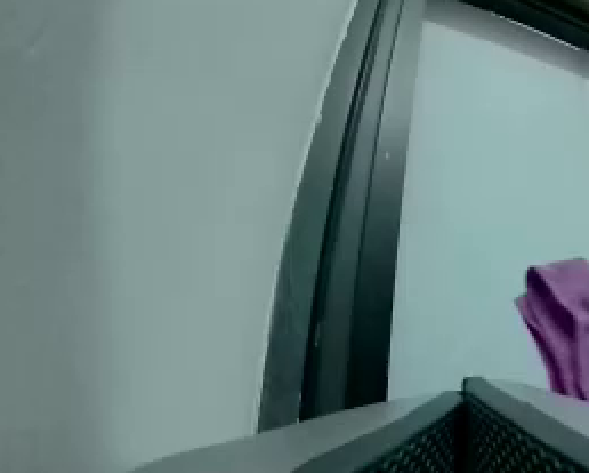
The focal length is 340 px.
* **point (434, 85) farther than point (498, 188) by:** 64 mm
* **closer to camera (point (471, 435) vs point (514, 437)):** point (514, 437)
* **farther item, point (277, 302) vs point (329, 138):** point (329, 138)
